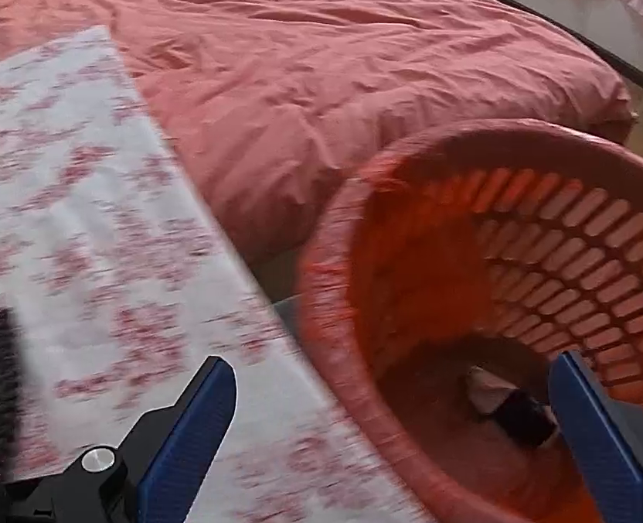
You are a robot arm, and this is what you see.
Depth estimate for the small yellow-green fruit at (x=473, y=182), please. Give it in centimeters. I can't tell, because I don't see any small yellow-green fruit.
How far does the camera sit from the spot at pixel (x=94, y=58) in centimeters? about 33.3 centimeters
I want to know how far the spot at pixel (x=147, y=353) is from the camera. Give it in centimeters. about 17.4 centimeters
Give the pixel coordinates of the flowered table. (x=34, y=165)
